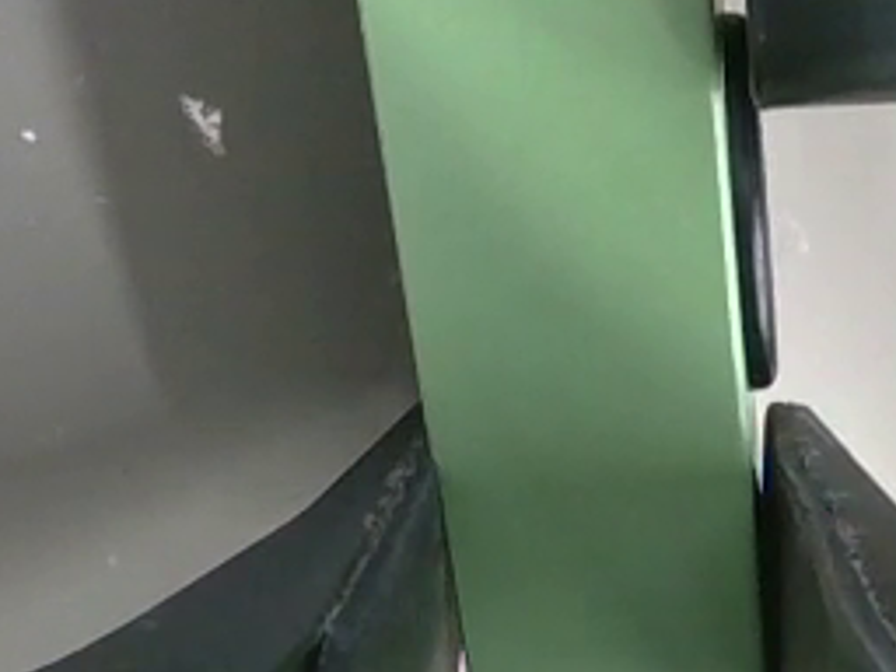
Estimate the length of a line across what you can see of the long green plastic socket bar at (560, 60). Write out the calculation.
Real size ≈ 2.7 cm
Edges: (371, 79), (712, 45)
Size in the image = √((712 - 371)² + (79 - 45)²) = 343 px
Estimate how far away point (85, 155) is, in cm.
12.8
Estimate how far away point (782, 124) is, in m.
0.189
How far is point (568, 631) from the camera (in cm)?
12.5
